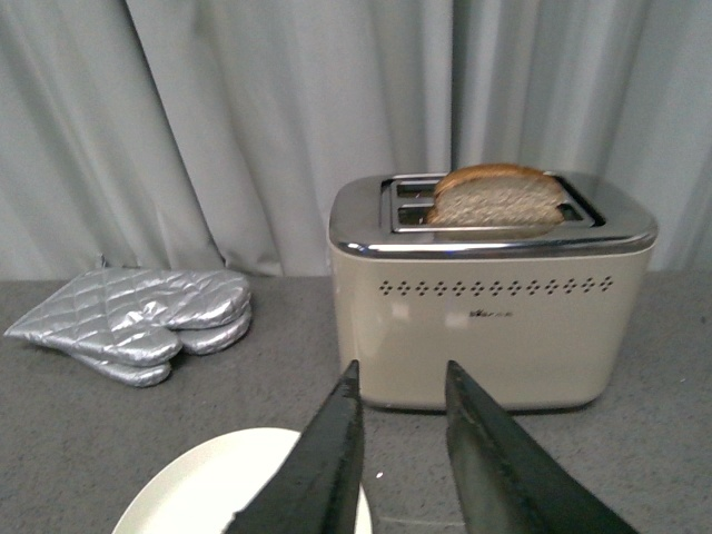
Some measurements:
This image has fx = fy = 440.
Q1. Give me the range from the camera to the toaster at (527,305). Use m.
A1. approximately 0.330 m

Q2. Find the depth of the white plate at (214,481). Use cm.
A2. approximately 35.2 cm

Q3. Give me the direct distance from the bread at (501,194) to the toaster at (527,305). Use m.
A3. approximately 0.086 m

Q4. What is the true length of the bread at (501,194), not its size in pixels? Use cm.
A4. approximately 9.7 cm

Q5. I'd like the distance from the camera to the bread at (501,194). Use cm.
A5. approximately 33.0 cm

